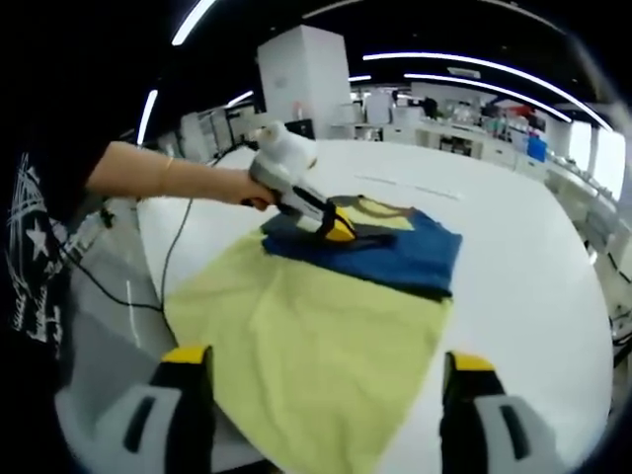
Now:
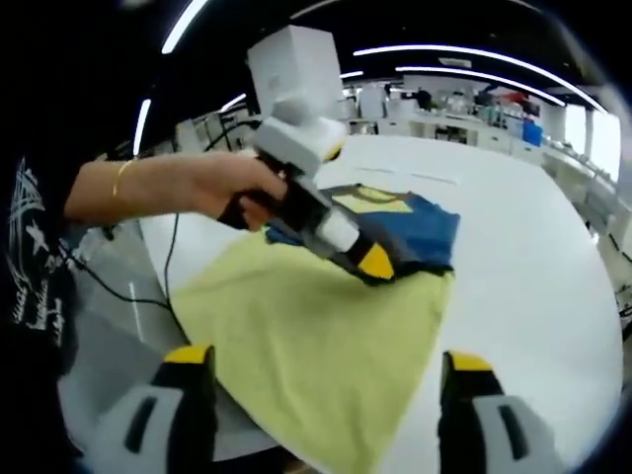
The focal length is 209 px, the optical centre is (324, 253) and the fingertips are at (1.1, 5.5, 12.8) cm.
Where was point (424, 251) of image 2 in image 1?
[422, 272]
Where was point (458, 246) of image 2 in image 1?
[458, 269]
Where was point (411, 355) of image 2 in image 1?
[404, 379]
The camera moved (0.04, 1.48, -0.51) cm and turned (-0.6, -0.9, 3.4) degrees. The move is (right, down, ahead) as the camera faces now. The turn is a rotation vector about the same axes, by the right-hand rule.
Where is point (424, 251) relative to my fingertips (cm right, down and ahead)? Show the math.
In image 1: (422, 272)
Lens distortion: too large to triangulate
Estimated depth ≈ 25.0 cm
Right of the camera ≈ 12.9 cm
Down from the camera ≈ -0.3 cm
Offset = (right, down, depth) − fingertips = (12.9, -0.3, 25.0) − (1.1, 5.5, 12.8) = (11.8, -5.8, 12.2) cm
Between the fingers? no
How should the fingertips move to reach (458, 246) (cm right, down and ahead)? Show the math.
In image 1: (458, 269)
Lens distortion: too large to triangulate
Estimated depth ≈ 25.4 cm
Right of the camera ≈ 19.1 cm
Down from the camera ≈ -1.1 cm
Offset = (right, down, depth) − fingertips = (19.1, -1.1, 25.4) − (1.1, 5.5, 12.8) = (18.0, -6.6, 12.6) cm
Between the fingers? no
